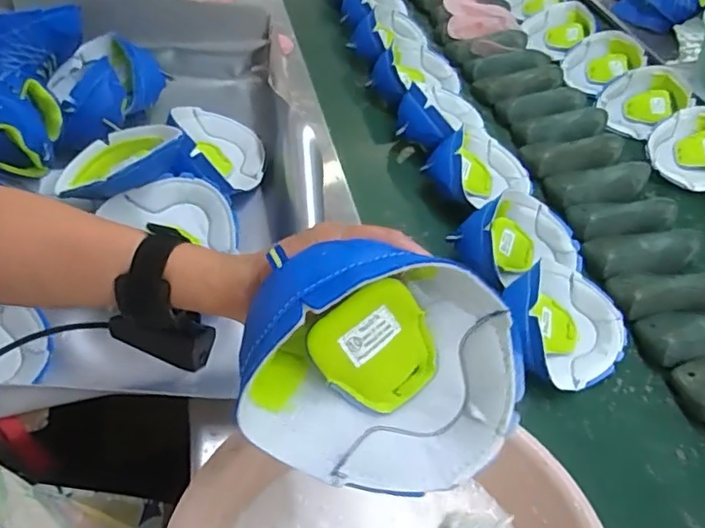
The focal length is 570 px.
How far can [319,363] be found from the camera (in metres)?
0.317

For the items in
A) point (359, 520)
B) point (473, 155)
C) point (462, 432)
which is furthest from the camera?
point (473, 155)

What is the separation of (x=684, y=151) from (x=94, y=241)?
982 millimetres

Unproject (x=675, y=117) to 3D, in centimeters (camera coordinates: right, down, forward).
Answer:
(57.5, -26.0, 99.9)

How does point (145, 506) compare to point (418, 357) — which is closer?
point (418, 357)

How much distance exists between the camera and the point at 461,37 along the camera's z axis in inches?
48.31

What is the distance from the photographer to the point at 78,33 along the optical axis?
83.6 centimetres

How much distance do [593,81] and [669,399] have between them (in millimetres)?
758

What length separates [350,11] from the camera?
4.006 feet

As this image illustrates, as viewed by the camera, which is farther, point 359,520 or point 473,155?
point 473,155

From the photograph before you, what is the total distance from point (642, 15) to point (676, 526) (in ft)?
4.049

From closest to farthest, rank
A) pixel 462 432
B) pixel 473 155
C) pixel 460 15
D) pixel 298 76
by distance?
pixel 462 432 → pixel 473 155 → pixel 298 76 → pixel 460 15

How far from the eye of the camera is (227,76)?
0.957 metres

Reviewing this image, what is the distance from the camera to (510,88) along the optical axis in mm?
1072

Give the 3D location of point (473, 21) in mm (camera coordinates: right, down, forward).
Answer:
(263, -521, 1228)

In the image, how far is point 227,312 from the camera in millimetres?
374

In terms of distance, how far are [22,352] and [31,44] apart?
447mm

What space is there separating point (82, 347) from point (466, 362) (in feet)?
1.382

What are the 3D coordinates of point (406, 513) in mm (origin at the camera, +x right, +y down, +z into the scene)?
(46, 212, 480)

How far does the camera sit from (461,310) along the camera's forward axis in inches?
13.85

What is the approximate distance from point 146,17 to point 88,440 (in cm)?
65.9

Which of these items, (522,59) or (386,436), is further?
(522,59)

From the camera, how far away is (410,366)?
343 mm
